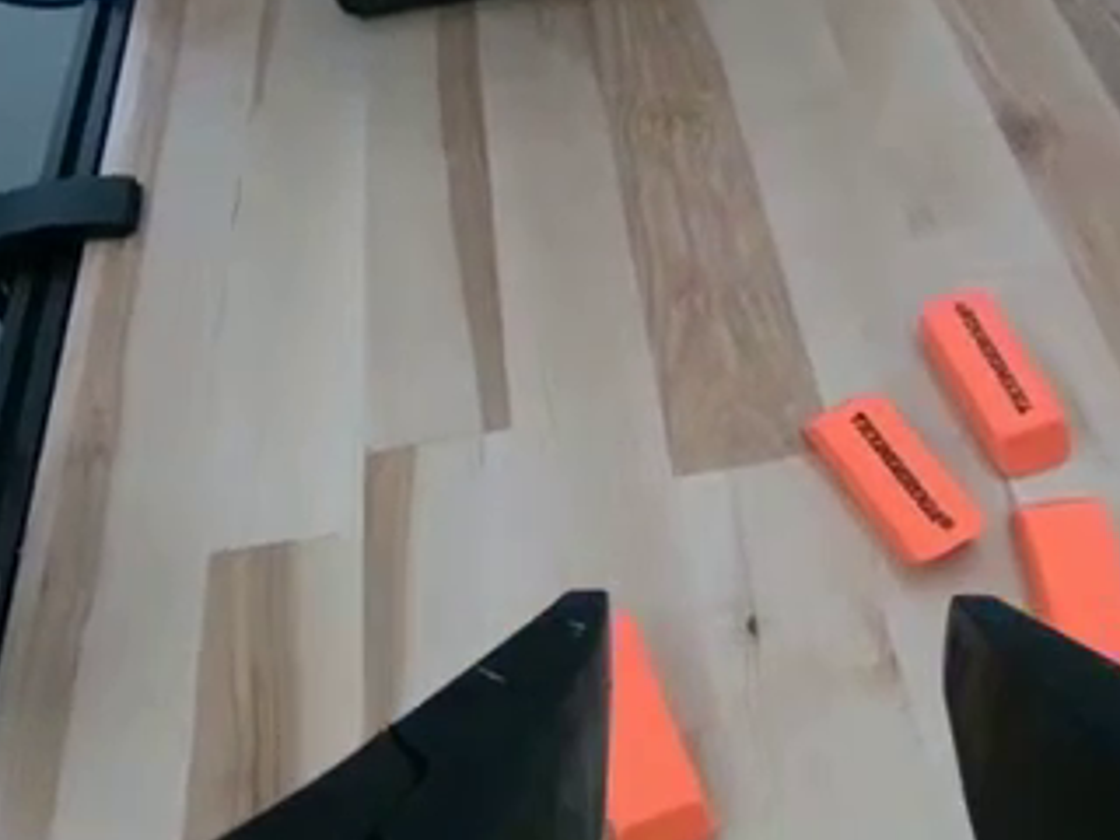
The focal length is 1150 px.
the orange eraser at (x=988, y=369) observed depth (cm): 31.9
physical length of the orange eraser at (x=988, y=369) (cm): 5.9
